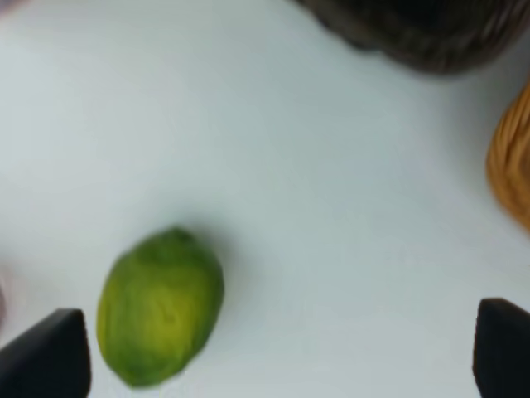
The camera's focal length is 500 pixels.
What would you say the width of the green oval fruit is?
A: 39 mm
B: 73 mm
B
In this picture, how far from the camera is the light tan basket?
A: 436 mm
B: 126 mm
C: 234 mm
C
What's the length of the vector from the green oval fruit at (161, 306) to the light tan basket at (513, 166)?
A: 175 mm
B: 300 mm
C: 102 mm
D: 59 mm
A
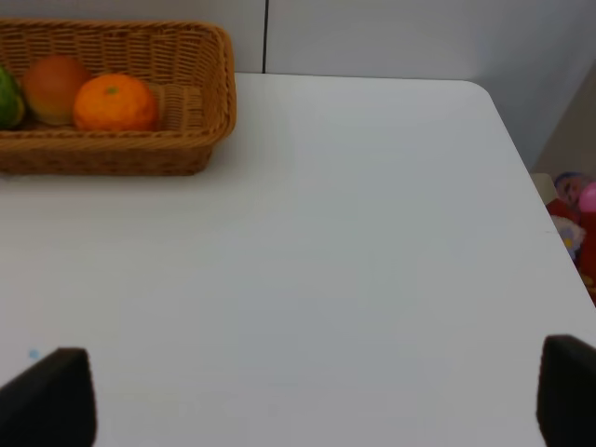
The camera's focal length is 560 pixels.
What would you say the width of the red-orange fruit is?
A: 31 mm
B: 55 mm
B
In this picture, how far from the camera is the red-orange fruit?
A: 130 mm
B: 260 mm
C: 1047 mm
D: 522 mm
D
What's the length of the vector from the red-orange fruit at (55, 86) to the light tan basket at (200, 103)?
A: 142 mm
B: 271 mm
A
